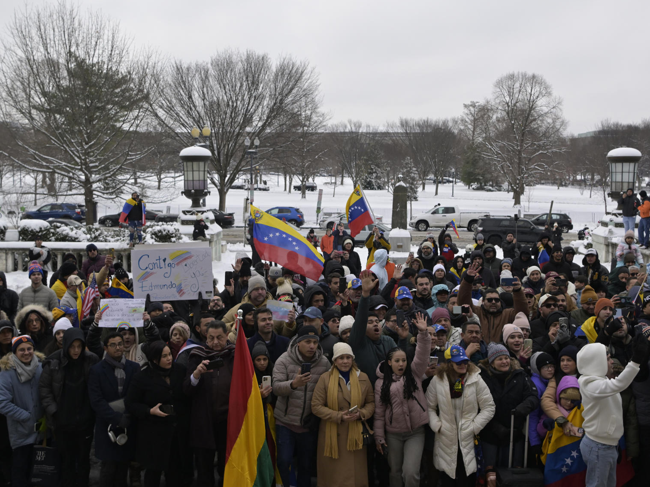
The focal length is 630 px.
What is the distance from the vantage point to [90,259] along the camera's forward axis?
35.1 feet

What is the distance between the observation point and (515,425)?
17.4 ft

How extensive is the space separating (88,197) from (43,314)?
22.0m

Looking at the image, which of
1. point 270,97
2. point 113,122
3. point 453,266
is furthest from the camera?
point 270,97

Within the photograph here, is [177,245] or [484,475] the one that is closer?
[484,475]

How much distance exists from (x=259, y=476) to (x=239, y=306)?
2005mm

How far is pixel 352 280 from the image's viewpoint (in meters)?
7.96

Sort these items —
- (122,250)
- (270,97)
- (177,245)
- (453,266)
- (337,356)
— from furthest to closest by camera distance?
(270,97), (122,250), (453,266), (177,245), (337,356)

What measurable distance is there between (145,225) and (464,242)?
17.0m

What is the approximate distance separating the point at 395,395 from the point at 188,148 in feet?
39.9

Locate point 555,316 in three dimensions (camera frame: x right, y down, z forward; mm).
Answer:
(2401, 762, 6550)

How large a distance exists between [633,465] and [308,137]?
138 feet

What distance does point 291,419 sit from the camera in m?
5.50

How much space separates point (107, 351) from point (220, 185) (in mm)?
34657

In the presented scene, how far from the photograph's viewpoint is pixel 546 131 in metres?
59.9

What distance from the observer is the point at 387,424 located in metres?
5.35

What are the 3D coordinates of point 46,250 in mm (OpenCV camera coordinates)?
(-6102, 145, 13623)

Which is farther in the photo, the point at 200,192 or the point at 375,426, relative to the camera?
the point at 200,192

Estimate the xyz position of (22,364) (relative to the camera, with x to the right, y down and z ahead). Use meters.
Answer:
(-2.65, 1.06, 5.48)

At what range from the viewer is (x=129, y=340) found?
6.13 meters

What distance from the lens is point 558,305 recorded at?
7.09m

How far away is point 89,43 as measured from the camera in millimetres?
25626

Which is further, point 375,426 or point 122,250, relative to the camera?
point 122,250
